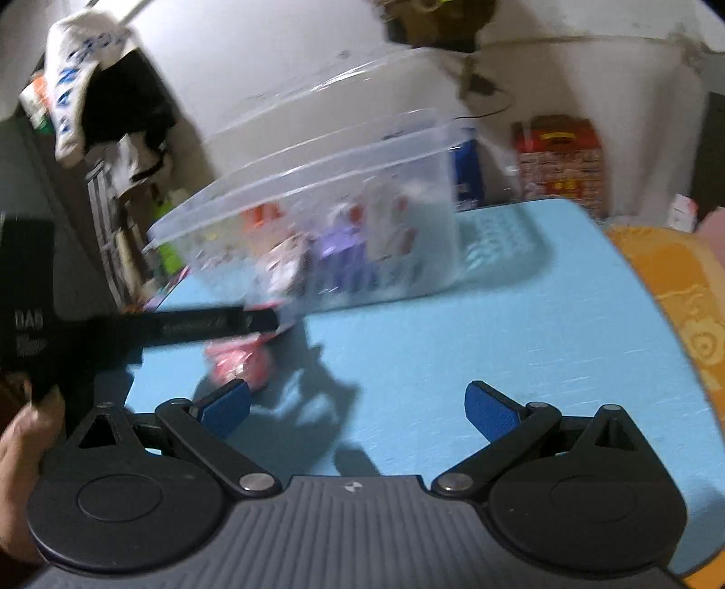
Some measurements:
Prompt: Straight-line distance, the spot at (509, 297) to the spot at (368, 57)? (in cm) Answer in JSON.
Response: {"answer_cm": 91.1}

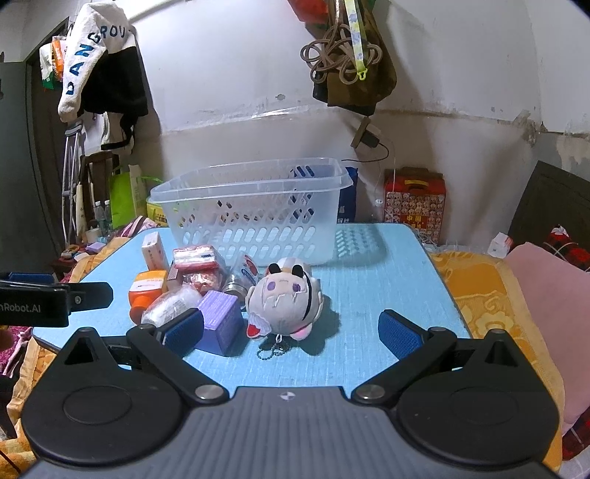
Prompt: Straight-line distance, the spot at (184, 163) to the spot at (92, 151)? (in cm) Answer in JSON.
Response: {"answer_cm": 72.2}

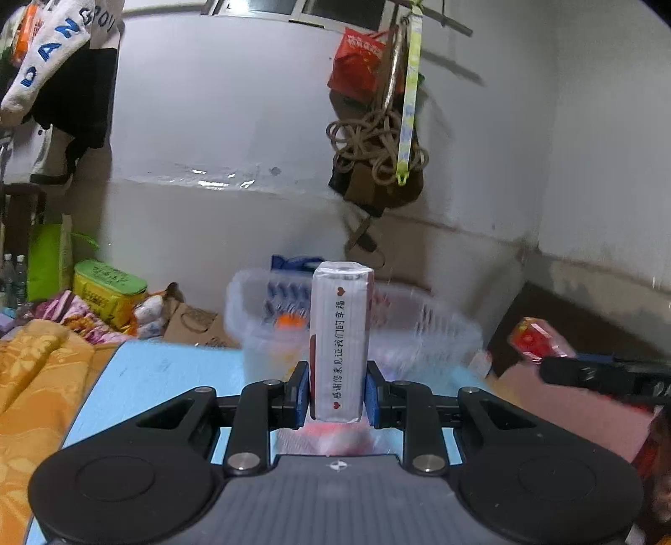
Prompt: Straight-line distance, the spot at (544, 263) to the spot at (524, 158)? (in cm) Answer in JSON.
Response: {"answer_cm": 49.9}

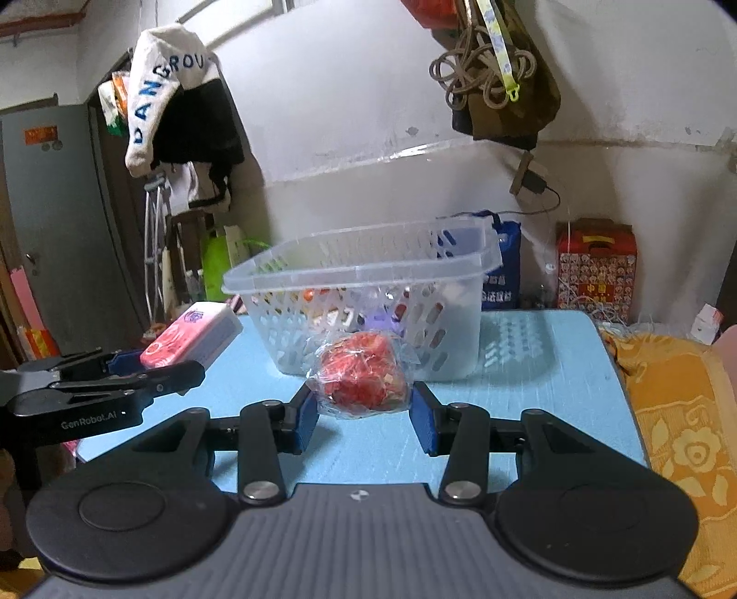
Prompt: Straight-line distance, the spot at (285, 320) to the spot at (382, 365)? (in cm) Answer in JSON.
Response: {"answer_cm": 22.3}

